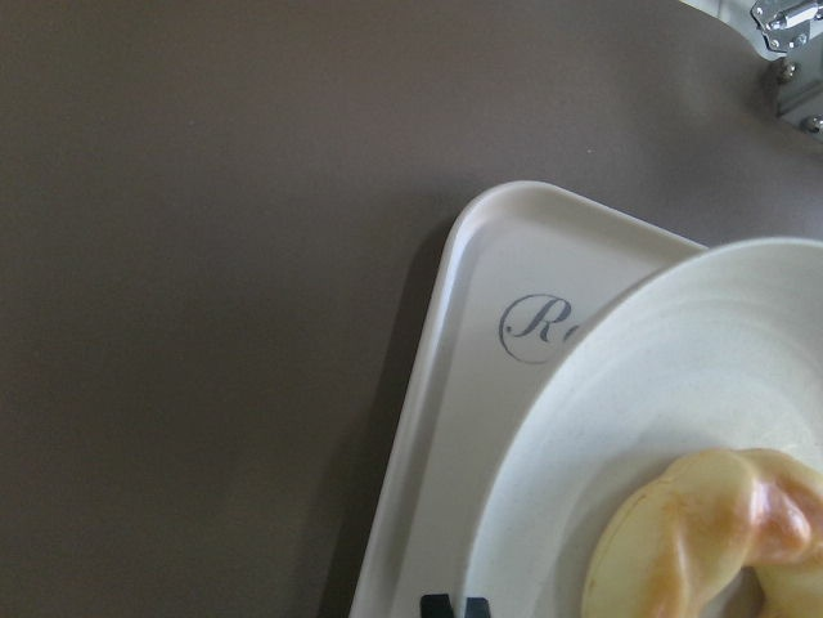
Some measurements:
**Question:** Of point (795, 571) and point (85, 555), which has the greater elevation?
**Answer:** point (795, 571)

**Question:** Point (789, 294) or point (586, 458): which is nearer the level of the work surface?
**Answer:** point (586, 458)

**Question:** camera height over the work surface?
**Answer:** 19.6 cm

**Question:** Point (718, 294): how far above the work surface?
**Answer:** 5.5 cm

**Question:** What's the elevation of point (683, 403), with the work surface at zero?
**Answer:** 3.5 cm

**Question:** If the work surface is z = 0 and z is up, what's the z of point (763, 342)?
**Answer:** 4.9 cm

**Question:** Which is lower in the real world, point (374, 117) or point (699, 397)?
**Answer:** point (374, 117)

